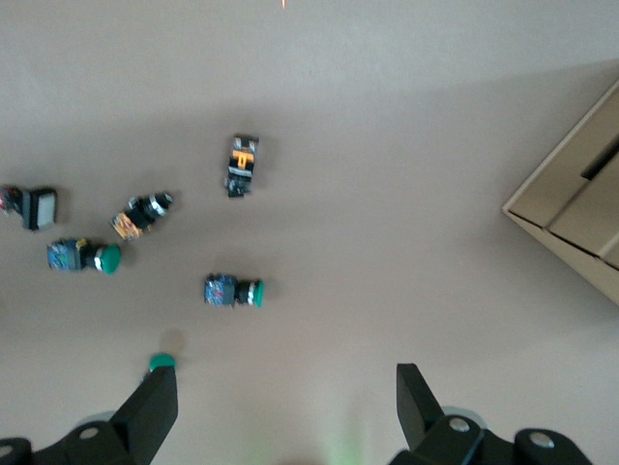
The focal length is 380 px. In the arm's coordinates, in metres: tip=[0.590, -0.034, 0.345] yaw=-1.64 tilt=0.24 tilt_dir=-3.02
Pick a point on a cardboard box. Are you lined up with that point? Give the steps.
Cardboard box: at (580, 222)
Going straight down, the gripper lands at: (288, 187)
Gap right in the picture ≈ 0.316 m
Gap up in the picture ≈ -0.017 m
Picture right, in the arm's axes = (cos(yaw), sin(yaw)) = (cos(-1.64), sin(-1.64)) = (-0.069, -0.998)
Picture up, in the arm's axes = (-sin(yaw), cos(yaw)) = (0.998, -0.069)
Move = gap right * picture right + gap up * picture up = 0.316 * (-0.069, -0.998) + (-0.017) * (0.998, -0.069) = (-0.039, -0.314) m
Target = tip + move = (0.590, -0.034) + (-0.039, -0.314) = (0.551, -0.348) m
Length of the move = sqrt((-0.039)^2 + (-0.314)^2) = 0.316 m
Lined up (within 0.02 m)? 0.316 >= 0.02, so no
